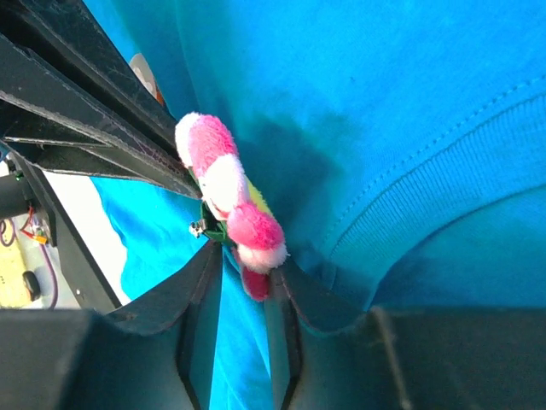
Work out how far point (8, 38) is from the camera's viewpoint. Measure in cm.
11.4
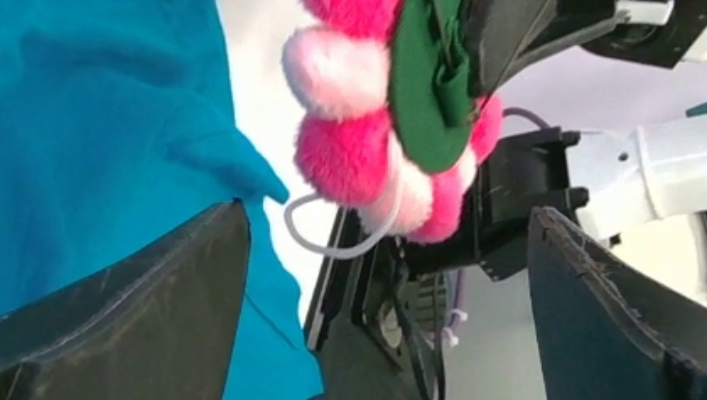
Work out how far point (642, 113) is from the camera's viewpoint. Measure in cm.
82.2
